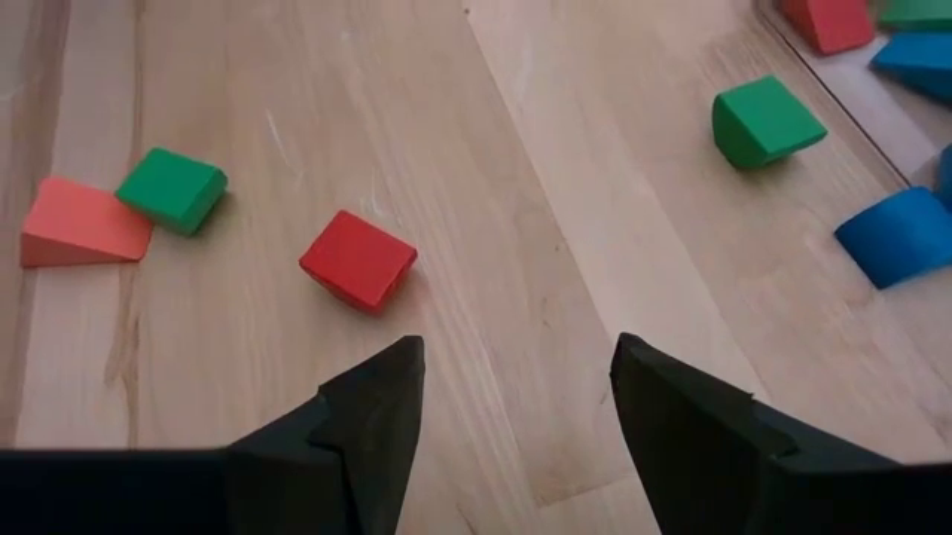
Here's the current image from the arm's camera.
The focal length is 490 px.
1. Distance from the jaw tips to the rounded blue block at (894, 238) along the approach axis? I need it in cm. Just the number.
8.2
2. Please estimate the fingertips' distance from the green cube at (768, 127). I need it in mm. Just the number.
169
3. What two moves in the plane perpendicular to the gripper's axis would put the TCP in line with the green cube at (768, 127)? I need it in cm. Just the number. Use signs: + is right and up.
11.3, 4.1
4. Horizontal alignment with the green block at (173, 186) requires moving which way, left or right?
left
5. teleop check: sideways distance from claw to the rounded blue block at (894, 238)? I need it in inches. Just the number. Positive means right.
5.9
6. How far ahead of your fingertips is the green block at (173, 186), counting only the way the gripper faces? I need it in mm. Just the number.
116
